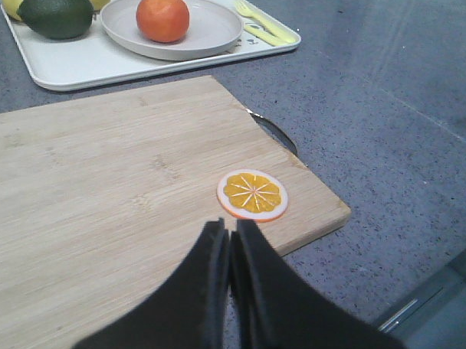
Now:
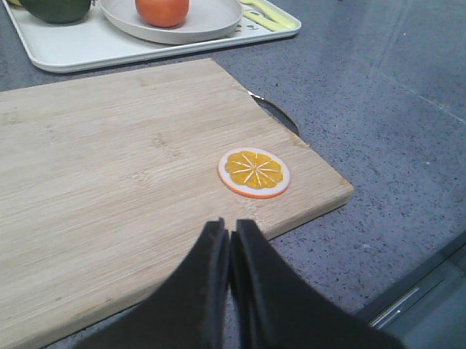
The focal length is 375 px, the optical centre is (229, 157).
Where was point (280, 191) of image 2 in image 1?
[278, 215]
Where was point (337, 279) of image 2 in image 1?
hidden
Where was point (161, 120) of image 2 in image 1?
[161, 141]
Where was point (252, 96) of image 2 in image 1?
[251, 114]
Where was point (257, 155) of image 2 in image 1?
[255, 177]
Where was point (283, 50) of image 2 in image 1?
[283, 64]
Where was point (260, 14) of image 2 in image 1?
[260, 28]
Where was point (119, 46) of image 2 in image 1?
[120, 63]
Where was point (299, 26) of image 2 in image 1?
[298, 40]
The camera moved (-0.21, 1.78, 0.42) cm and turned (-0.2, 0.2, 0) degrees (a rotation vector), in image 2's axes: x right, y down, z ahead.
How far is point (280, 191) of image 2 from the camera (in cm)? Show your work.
In image 1: (278, 215)
Lens distortion: small
Corrected for the turn = (278, 215) rotated by (0.2, -0.2, 0) degrees = (277, 214)
Parallax in y = 214 - 191 = 23 px
Pixels from centre = 214 - 157 = 57 px
Depth = (focal length × move down - pixels from centre × move ahead) / parallax = (375 × 1.78 - 57 × 0.42) / 23 = (667.5 - 23.94) / 23 = 643.56 / 23 = 28.0 cm
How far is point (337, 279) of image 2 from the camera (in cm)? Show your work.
In image 1: hidden, so can't triangulate
Estimated depth ≈ 25.8 cm
